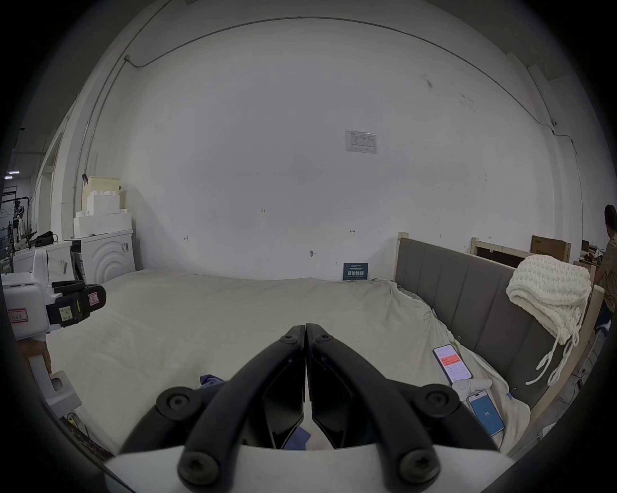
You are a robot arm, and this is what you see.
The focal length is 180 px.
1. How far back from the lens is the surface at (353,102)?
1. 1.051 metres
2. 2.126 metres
1
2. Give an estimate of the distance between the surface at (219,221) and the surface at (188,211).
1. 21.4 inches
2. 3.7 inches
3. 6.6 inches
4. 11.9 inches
4
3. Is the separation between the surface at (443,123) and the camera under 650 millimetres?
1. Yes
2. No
2
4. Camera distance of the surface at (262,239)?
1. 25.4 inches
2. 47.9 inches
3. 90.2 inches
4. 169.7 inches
2
